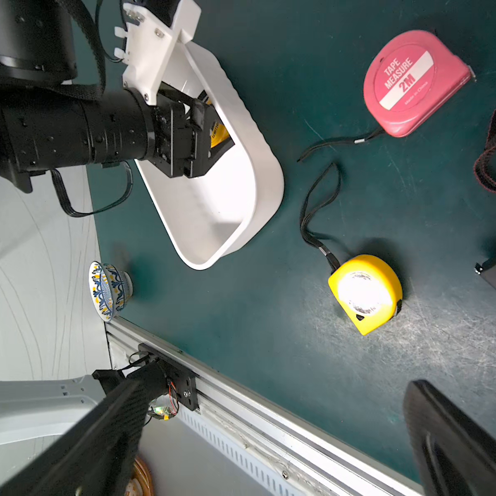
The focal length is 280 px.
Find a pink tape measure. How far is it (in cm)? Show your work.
Pixel: (418, 75)
Edge pixels: (382, 49), (436, 109)
Size in pixels = sqrt((436 - 382)^2 + (109 - 49)^2) = 81 px
Real size: about 5.9 cm
Depth = focal length * real size / size in pixels = 280 * 5.9 / 81 = 20.4 cm
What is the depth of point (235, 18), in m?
0.321
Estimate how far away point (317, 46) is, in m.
0.265
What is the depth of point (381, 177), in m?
0.244
